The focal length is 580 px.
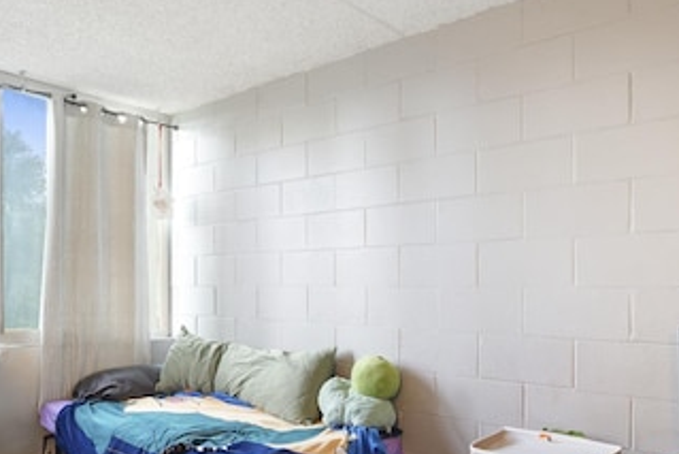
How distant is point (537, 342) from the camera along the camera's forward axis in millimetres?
2568

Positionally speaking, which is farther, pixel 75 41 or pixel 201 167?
pixel 201 167

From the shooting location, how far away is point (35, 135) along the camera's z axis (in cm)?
368

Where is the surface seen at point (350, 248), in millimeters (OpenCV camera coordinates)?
(49, 128, 3263)

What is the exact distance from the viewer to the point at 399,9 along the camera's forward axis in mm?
2852

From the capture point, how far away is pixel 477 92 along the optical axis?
2.85 metres

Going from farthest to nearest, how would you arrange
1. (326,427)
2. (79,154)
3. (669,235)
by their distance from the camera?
(79,154), (326,427), (669,235)

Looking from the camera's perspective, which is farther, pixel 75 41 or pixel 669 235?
pixel 75 41

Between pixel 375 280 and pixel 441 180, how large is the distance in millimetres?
635

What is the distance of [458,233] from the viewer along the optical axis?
112 inches

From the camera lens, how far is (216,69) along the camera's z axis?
3.54m

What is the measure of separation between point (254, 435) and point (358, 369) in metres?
0.62

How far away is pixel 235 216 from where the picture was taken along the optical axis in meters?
3.90

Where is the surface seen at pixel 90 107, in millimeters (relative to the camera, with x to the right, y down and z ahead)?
(-1666, -783, 3823)

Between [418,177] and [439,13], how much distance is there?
78 centimetres

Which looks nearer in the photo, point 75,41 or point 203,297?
point 75,41

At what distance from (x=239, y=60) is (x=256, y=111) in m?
0.46

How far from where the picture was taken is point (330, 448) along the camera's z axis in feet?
8.22

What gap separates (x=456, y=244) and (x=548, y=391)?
785 mm

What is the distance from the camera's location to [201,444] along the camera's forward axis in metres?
2.45

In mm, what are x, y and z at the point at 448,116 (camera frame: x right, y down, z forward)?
(522, -534, 2949)

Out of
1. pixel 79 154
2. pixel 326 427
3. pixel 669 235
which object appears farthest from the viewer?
pixel 79 154

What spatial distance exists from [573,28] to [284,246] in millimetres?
1913
